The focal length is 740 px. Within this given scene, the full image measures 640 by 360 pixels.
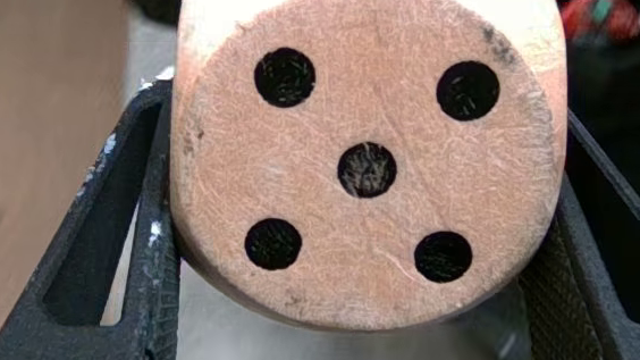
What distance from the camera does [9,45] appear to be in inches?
58.50

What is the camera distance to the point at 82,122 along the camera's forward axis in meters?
1.342

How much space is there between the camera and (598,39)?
27.81 inches

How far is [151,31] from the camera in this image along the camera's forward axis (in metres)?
1.520
